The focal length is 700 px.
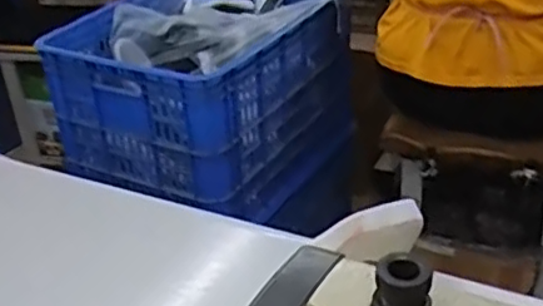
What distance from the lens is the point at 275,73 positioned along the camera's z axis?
139.7cm

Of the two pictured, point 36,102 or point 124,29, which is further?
point 36,102

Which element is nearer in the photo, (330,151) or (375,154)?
(330,151)

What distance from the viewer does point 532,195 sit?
4.319ft

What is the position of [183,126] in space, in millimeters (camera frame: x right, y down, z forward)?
(-156, -47, 1229)

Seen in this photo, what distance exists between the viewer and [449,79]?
1.269 m

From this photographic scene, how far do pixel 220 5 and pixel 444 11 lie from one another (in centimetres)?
51.5

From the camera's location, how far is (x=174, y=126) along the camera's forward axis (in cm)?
123.2

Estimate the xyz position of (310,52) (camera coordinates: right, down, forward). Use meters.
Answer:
(0.081, -0.209, 1.465)

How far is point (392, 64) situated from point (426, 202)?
0.305m

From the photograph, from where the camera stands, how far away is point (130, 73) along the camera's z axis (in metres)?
1.207

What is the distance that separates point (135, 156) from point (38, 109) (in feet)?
2.782

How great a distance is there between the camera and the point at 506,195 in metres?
1.376

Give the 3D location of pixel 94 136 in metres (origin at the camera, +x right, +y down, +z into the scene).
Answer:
(-0.352, -0.034, 1.376)

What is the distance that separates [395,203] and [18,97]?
1.709m

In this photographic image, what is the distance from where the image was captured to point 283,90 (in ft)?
4.674

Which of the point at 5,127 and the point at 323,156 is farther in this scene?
the point at 5,127

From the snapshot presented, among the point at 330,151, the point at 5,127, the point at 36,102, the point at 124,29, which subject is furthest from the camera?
the point at 5,127

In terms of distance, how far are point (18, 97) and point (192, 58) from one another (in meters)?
0.853

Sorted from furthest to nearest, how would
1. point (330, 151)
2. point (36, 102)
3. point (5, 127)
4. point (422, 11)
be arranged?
point (5, 127) → point (36, 102) → point (330, 151) → point (422, 11)

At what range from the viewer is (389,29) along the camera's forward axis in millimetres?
1324

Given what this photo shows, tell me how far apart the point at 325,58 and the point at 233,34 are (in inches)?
8.50

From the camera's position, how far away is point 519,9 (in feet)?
3.847
